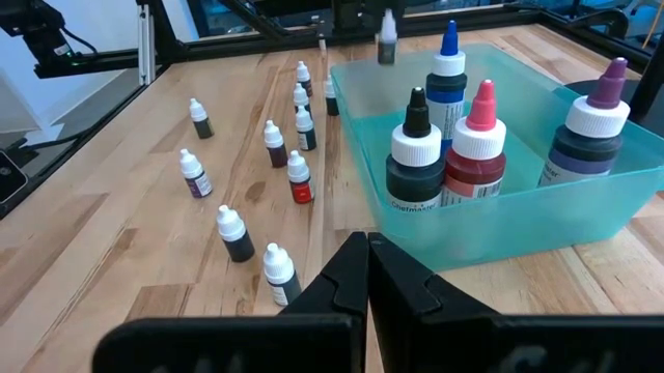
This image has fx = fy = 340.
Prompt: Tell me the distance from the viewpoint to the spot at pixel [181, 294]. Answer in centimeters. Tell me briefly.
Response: About 23.5 cm.

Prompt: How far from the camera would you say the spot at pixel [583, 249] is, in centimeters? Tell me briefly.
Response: The spot at pixel [583, 249] sits about 22.9 cm away.

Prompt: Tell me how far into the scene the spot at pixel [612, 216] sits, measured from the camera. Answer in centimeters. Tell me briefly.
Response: I'd estimate 20.8 cm.

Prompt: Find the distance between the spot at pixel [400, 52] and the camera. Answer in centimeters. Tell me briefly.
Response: 59.0 cm from the camera.

